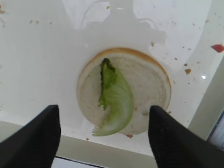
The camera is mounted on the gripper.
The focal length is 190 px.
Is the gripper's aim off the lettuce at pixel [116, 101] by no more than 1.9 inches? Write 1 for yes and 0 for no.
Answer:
1
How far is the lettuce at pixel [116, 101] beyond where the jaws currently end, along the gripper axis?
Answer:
about 6.5 centimetres
